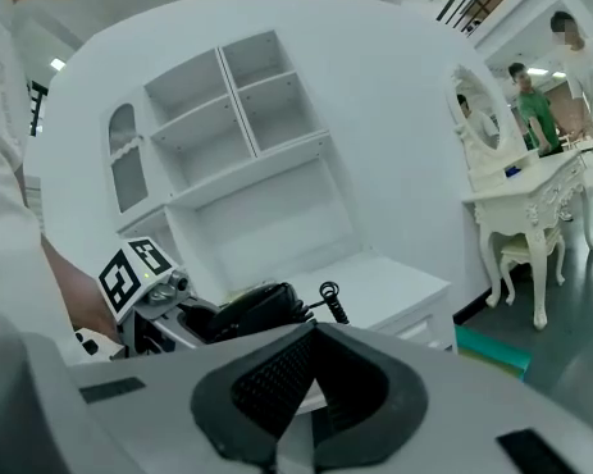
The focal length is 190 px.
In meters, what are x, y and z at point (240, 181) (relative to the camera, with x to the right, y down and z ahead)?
(-0.217, -0.208, 0.709)

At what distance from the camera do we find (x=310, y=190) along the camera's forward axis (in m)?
0.787

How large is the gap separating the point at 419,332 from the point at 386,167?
0.720 metres

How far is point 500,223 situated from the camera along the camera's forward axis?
24.72 inches

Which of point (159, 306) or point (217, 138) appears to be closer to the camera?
point (159, 306)

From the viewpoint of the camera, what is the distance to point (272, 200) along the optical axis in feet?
2.592

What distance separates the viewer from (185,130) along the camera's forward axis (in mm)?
638

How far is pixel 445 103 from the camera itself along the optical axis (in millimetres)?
748

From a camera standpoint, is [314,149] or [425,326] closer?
[425,326]

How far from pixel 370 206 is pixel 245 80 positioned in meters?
0.812

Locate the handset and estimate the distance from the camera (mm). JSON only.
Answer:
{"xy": [243, 309], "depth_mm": 195}

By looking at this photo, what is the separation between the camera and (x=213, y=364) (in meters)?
0.070

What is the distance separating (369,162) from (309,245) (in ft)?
1.509

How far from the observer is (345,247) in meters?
0.812

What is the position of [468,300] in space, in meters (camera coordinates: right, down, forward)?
(0.985, 0.397, 0.855)

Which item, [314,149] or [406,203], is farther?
[406,203]

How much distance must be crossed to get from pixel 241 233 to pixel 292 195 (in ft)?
0.873

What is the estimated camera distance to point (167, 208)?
1.932ft
